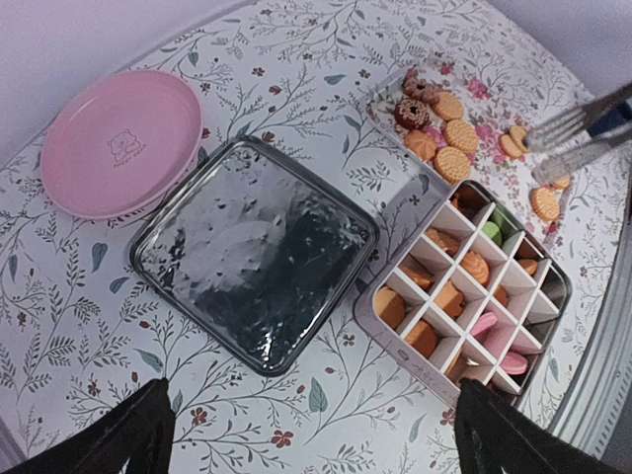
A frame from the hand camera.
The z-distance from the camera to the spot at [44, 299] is 0.26 meters.
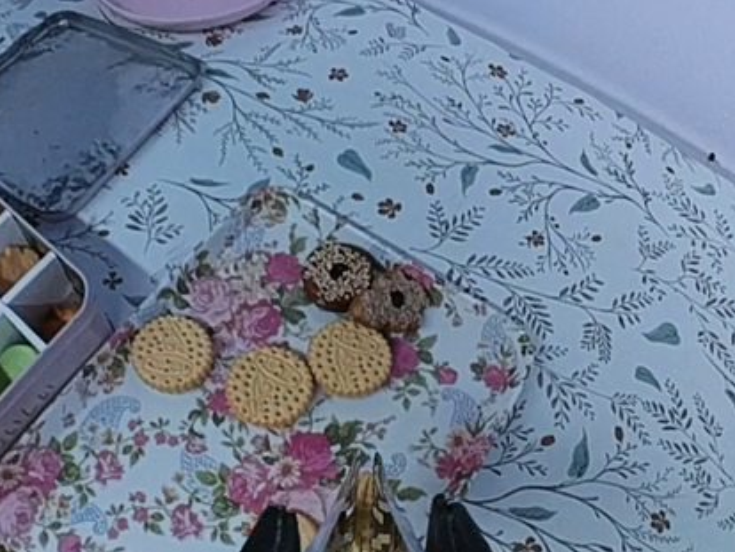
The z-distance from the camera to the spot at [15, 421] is 0.28 meters.
